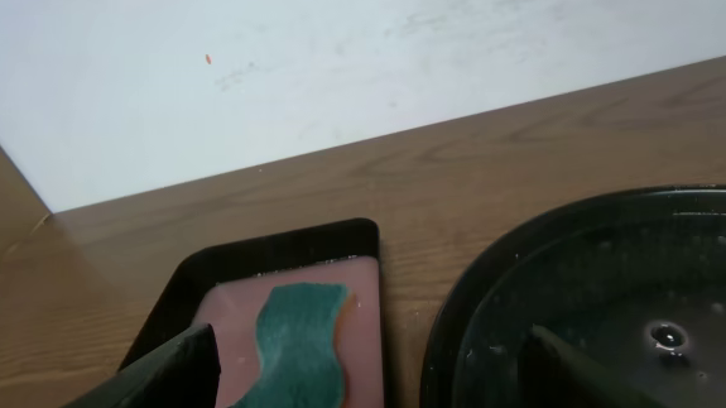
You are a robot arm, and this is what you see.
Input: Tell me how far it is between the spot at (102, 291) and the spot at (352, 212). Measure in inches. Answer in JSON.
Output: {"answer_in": 11.2}
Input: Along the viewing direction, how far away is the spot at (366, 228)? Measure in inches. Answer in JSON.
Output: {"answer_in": 14.3}
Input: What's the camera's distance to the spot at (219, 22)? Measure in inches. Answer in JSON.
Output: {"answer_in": 20.3}
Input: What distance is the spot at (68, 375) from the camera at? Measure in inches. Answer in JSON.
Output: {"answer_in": 13.8}
